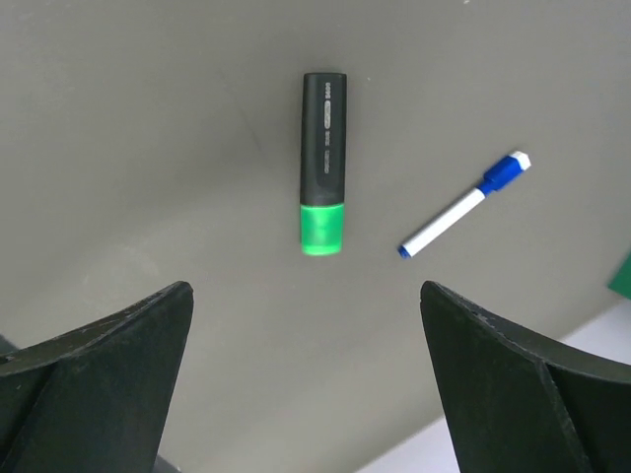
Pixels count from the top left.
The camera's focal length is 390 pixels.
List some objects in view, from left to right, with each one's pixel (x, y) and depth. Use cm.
- green object: [321, 228]; 23.5 cm
- black and green highlighter: [324, 97]; 20.7 cm
- blue and white marker: [509, 168]; 26.9 cm
- green object: [621, 282]; 37.5 cm

